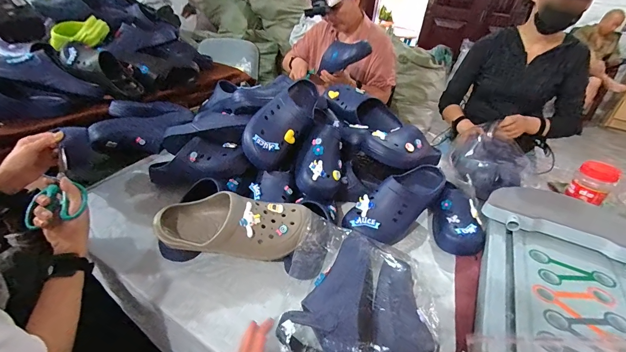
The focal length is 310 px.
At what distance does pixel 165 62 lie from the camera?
1.114 m

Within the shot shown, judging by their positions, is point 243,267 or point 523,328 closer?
point 523,328

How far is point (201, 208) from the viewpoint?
0.619 m

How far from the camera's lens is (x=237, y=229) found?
0.555 metres

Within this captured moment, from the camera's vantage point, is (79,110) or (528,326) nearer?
(528,326)

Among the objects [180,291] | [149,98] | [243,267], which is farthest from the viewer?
[149,98]

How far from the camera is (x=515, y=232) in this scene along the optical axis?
70.2 cm

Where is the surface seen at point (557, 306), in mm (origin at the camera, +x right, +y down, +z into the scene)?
(428, 228, 541)

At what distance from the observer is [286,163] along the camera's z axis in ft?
2.600

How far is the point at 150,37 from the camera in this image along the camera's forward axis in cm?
110.5

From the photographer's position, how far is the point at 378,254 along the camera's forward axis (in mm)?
542

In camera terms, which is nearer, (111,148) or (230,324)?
(230,324)

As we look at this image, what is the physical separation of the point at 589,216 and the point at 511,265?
0.249 metres

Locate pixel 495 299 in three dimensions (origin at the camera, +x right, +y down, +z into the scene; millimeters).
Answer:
(322, 216, 544)

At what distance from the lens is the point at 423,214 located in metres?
0.842

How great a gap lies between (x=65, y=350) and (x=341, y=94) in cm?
86.9

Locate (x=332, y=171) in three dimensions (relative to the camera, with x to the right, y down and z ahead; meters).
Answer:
(0.048, -0.010, 0.750)

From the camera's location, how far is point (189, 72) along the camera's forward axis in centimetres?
118.5

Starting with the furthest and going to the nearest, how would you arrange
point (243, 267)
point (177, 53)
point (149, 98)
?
point (177, 53)
point (149, 98)
point (243, 267)

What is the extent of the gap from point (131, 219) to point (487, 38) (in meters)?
1.367

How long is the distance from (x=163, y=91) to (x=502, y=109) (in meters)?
1.321

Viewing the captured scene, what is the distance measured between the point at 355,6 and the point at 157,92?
0.914 metres

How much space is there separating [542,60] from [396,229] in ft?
3.159
